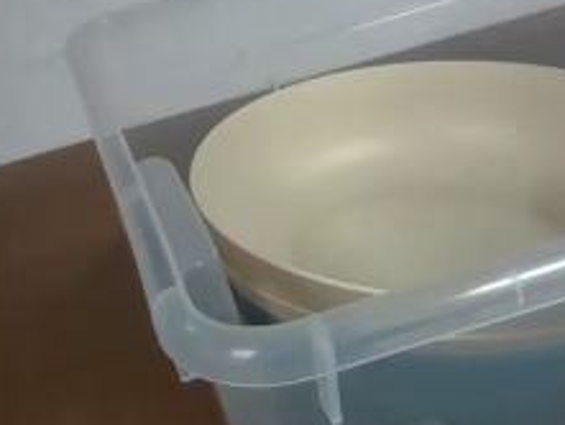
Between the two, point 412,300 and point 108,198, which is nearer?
point 412,300

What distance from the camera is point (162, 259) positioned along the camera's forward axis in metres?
0.21

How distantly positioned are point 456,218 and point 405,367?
21.1 centimetres

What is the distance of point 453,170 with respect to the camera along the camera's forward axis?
42.1 cm

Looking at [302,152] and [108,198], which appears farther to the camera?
[108,198]

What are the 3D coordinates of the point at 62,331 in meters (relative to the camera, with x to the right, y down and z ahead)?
(-0.113, 0.061, 0.414)

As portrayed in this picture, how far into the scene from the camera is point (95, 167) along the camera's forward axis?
0.57 metres

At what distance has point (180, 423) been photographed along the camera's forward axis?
347mm

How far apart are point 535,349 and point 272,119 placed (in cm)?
21.9

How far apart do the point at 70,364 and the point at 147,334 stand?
40 millimetres

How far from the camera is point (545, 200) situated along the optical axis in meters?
0.40

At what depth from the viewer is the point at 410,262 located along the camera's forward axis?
370 millimetres

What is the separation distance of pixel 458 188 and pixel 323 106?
0.246 feet

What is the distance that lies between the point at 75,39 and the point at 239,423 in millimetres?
239

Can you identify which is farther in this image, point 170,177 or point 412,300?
point 170,177

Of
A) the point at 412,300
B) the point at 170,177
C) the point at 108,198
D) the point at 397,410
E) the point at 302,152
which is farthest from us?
the point at 108,198

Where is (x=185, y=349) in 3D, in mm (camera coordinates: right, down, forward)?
(-22, 30, 184)

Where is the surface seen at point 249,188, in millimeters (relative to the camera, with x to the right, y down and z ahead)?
(-16, -11, 375)

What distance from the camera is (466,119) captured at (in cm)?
42.8

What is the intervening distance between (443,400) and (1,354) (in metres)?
0.27

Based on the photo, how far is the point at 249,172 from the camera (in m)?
0.38

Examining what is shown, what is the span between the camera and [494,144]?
0.42 metres

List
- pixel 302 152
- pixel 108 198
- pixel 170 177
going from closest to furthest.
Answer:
pixel 170 177 < pixel 302 152 < pixel 108 198
